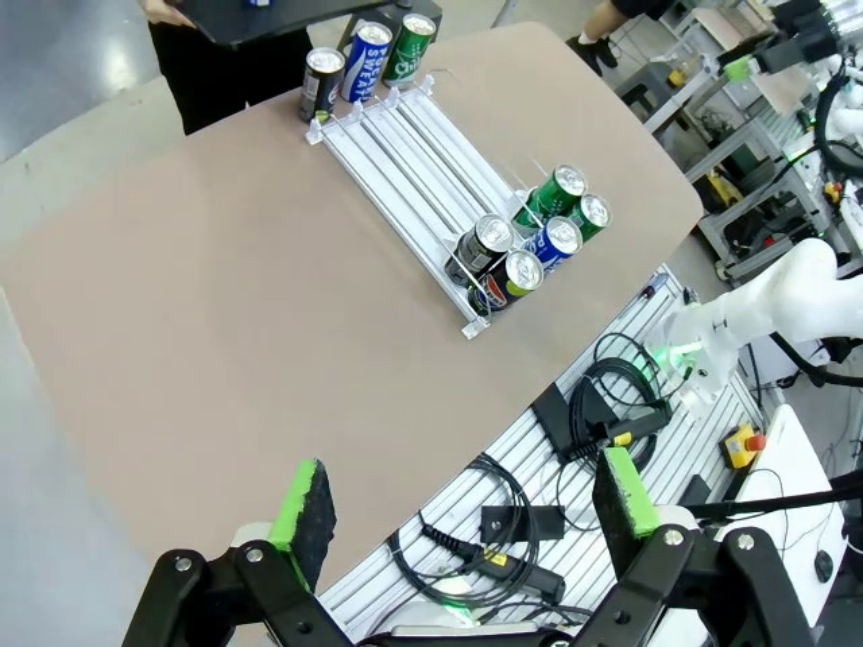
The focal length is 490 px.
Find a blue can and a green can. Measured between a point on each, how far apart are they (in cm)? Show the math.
Blue can: pixel (556, 241), depth ≈ 57.6 cm
Green can: pixel (591, 214), depth ≈ 61.0 cm
Gap across the image ≈ 7.3 cm
Depth gap = 61.0 - 57.6 = 3.4 cm
Distance = √(gap across the image² + depth gap²) = √(7.3² + 3.4²) = 8.1 cm
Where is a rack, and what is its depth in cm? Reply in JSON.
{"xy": [414, 165], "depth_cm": 70.7}
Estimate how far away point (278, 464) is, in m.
0.53
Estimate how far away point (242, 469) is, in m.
0.51
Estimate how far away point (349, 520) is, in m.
0.53
